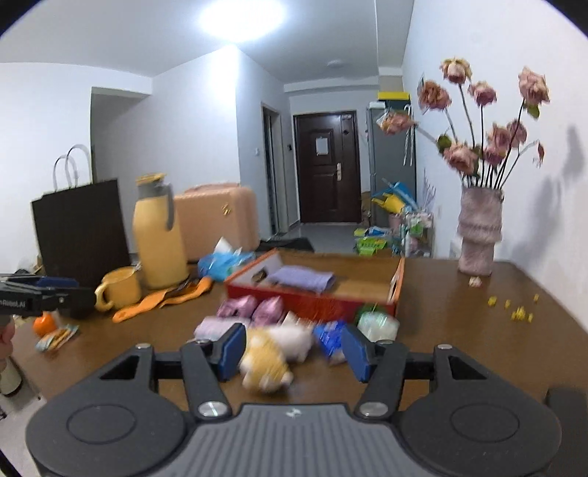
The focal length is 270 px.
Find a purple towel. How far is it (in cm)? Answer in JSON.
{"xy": [290, 275], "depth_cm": 63.6}
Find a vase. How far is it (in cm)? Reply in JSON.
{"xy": [480, 216], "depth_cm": 56.6}
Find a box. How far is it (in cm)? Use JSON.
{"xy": [364, 279], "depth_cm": 63.7}
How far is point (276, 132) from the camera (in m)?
4.005
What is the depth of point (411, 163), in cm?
278.4
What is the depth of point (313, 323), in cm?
46.9
